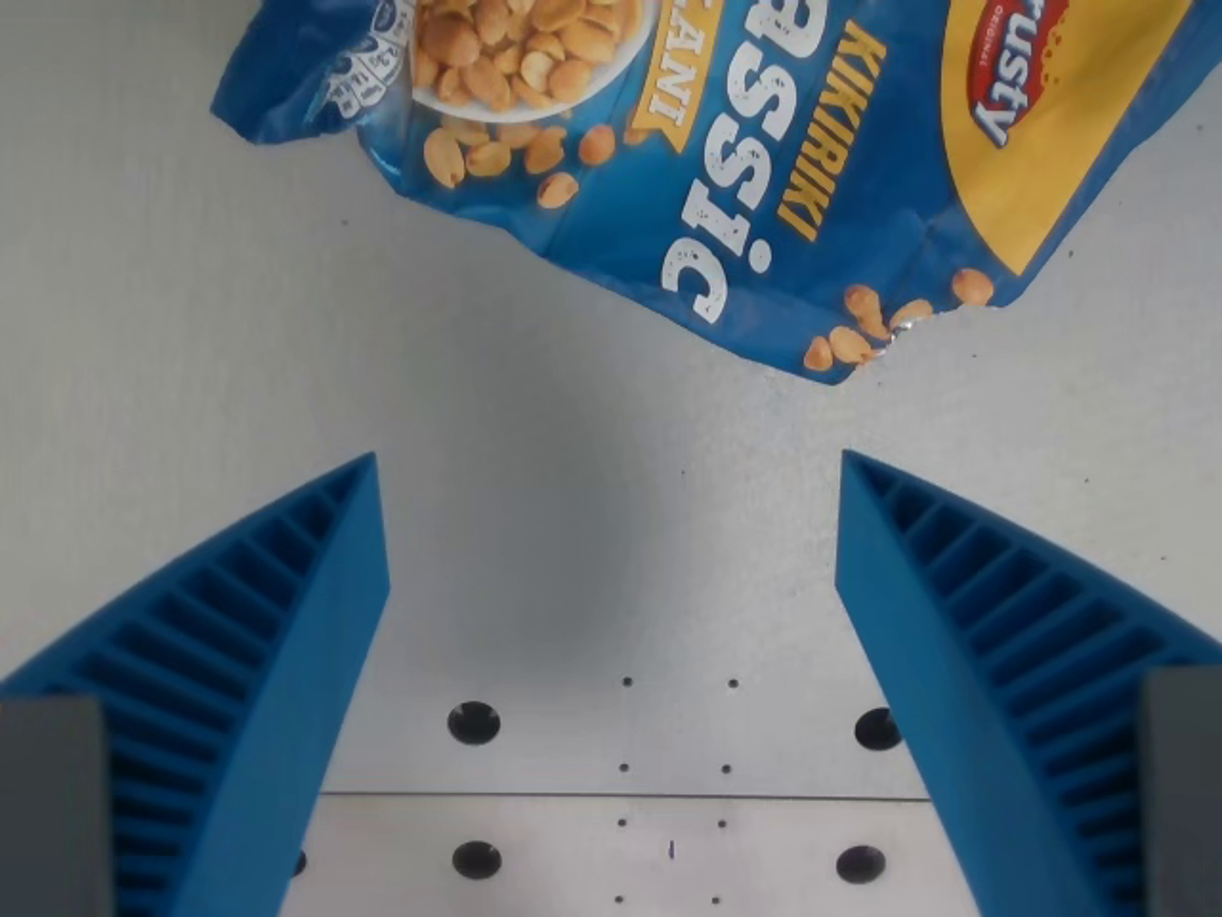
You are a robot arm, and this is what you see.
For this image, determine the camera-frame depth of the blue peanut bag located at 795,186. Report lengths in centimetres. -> 29.9
